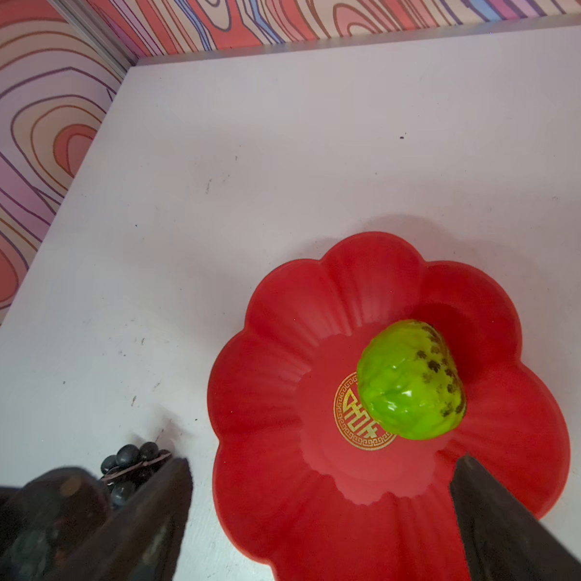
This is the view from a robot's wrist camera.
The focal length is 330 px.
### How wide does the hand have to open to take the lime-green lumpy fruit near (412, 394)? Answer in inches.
It measures about 2.6 inches.

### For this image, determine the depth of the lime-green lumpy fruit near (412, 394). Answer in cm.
20.0 centimeters, roughly.

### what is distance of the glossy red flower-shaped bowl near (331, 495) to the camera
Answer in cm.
Its depth is about 26.3 centimeters.

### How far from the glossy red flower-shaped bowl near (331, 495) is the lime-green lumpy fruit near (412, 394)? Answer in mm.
124 millimeters

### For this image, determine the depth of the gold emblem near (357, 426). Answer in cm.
Around 27.4 centimeters.

